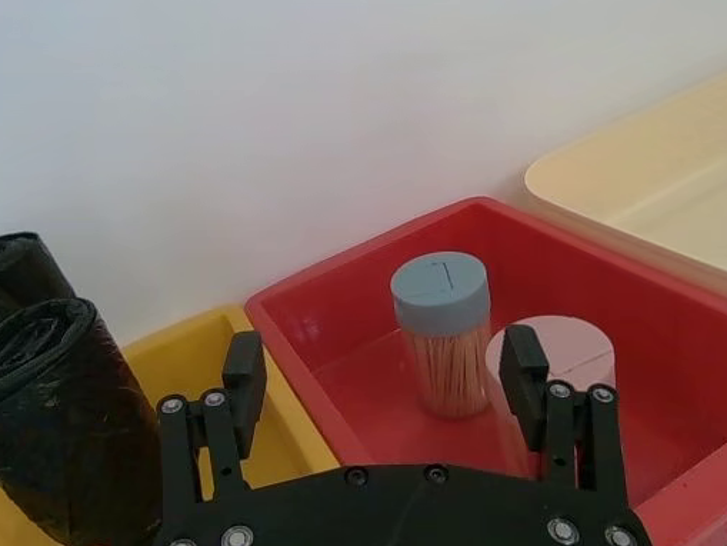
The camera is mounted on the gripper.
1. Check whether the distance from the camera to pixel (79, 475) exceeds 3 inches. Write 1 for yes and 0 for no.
1
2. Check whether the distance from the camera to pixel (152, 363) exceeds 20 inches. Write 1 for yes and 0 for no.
0
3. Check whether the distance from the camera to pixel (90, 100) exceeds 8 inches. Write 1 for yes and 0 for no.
1
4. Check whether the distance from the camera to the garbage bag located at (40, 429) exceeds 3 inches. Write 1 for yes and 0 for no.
1
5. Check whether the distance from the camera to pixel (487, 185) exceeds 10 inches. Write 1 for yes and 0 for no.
1
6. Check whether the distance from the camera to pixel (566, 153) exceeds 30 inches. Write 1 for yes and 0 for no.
0
